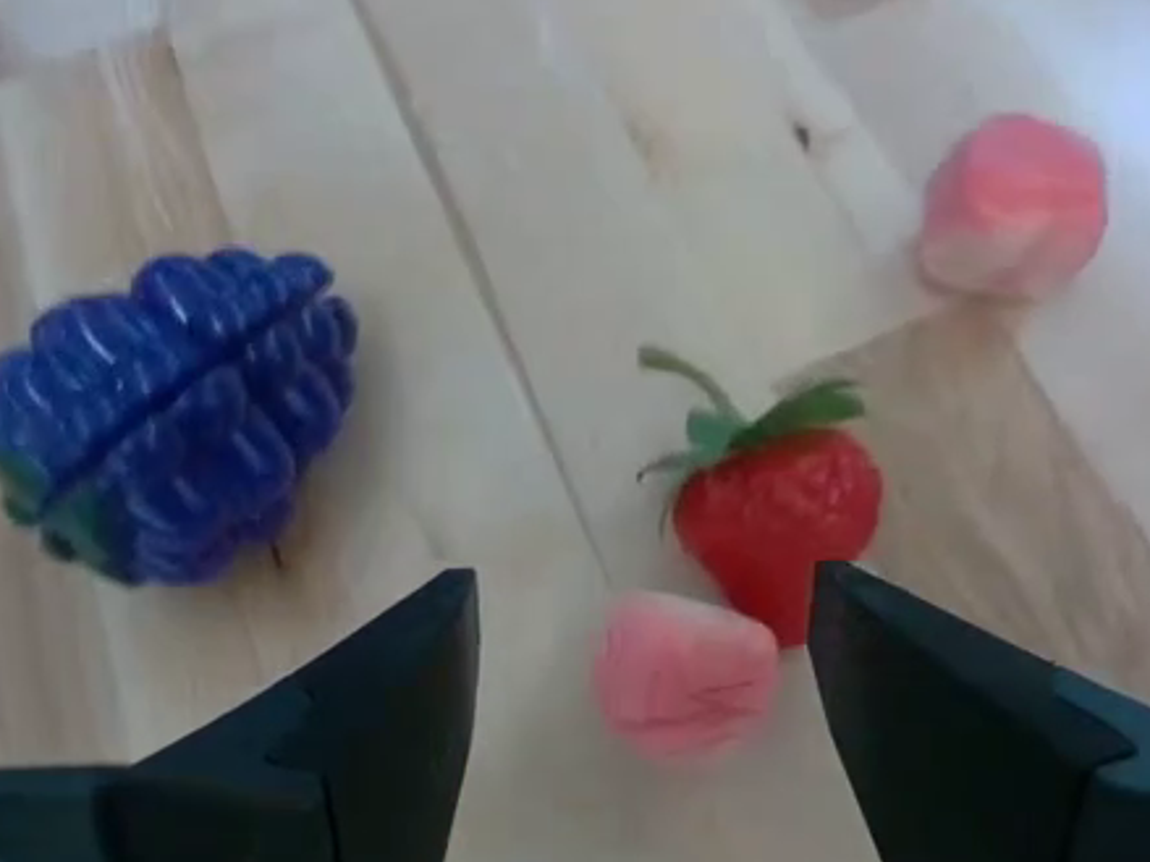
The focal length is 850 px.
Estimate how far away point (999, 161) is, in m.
0.146
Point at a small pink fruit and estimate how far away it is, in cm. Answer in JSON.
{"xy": [1015, 195], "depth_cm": 14.3}
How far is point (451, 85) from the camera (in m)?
0.193
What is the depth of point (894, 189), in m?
0.176
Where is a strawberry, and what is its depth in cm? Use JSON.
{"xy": [781, 486], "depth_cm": 12.5}
